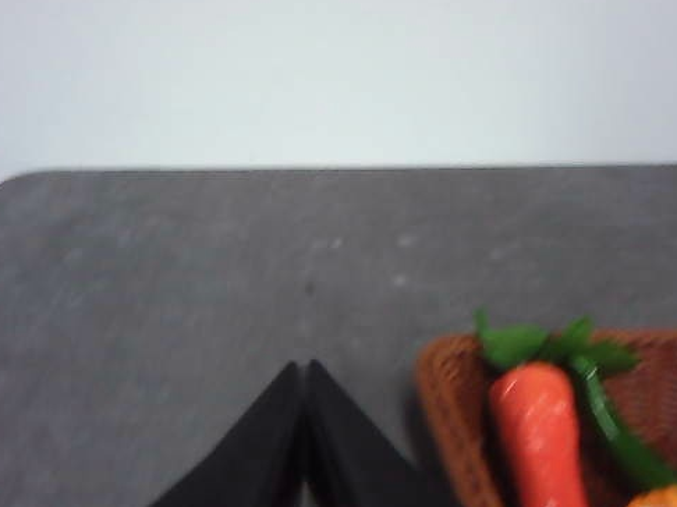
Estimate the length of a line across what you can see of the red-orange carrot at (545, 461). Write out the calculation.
Actual size ≈ 3.1 cm
Opposite edges: (510, 468), (578, 456)
Size in pixels = √((578 - 510)² + (468 - 456)²) = 69 px
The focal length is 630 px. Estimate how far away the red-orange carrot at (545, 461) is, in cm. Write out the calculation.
Depth = focal length · actual size / size in pixels = 630 · 3.1 / 69 = 28.3 cm
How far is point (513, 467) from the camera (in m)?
0.305
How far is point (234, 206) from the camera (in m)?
0.688
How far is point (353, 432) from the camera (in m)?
0.096
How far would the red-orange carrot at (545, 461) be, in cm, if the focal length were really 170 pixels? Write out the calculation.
Depth = focal length · actual size / size in pixels = 170 · 3.1 / 69 = 7.6 cm
